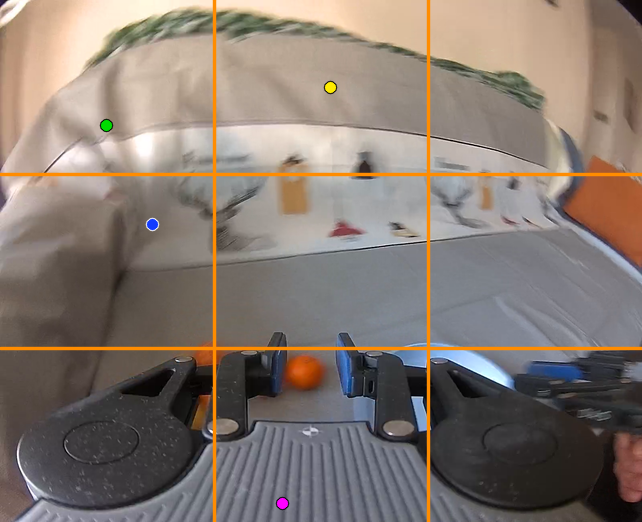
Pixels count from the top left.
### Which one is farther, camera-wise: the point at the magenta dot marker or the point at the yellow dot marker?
the point at the yellow dot marker

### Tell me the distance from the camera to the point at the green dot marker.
0.419 m

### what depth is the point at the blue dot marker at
0.522 m

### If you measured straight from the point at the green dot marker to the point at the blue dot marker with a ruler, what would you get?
0.226 m

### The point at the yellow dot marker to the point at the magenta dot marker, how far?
0.685 m

